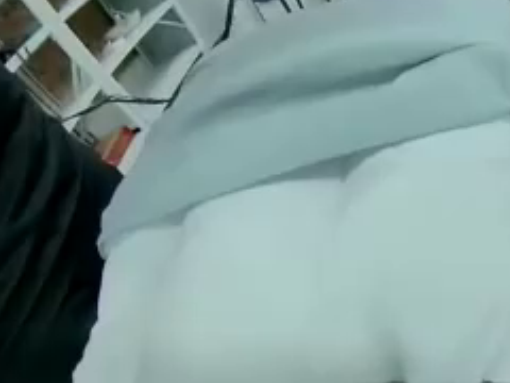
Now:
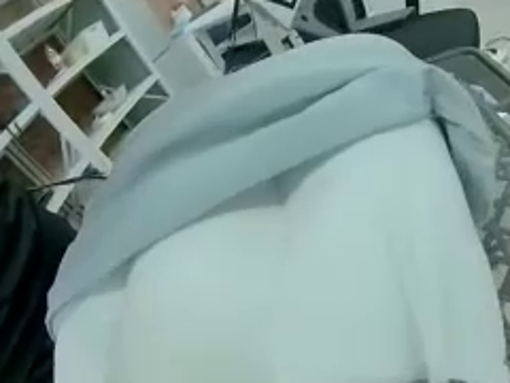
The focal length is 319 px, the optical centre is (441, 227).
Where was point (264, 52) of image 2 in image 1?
out of view
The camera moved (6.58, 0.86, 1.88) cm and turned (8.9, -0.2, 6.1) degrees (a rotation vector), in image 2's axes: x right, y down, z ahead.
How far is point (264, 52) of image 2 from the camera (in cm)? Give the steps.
In image 1: out of view, so can't triangulate
Depth ≈ 164.6 cm
